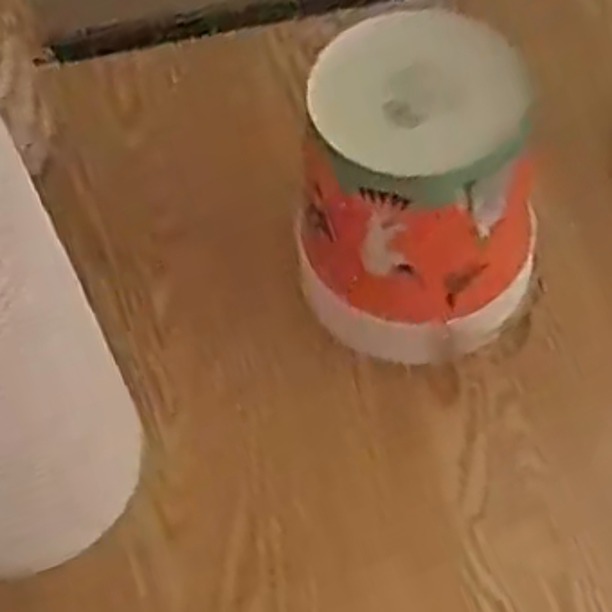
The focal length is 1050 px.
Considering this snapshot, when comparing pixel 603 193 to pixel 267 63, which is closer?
pixel 603 193

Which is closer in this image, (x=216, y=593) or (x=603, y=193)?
(x=216, y=593)

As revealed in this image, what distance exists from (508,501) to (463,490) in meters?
0.030

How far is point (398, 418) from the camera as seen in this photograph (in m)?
0.709

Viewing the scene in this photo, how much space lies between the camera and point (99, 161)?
0.851 metres

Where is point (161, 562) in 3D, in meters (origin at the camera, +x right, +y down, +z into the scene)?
(-0.092, 0.163, 0.659)

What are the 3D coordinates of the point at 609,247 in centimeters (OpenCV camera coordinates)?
(23.1, -4.5, 78.9)

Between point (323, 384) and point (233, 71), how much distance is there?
32.4 cm

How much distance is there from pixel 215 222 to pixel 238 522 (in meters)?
0.257

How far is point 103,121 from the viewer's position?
86.9 centimetres

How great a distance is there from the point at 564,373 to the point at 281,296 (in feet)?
0.704

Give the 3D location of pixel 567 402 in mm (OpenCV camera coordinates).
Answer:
(182, 67, 716)

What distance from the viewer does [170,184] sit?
0.844 meters

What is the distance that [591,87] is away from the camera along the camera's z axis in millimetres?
887

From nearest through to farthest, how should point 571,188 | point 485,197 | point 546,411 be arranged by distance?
point 485,197, point 546,411, point 571,188

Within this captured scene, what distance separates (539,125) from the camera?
87.5 cm

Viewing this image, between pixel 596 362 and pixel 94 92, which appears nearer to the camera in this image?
pixel 596 362

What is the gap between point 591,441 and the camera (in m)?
0.698

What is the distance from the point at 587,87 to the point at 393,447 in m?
0.385

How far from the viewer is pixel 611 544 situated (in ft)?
2.137

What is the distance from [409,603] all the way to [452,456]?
0.108m

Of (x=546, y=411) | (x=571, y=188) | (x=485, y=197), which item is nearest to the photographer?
(x=485, y=197)

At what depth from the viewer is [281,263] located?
2.621ft
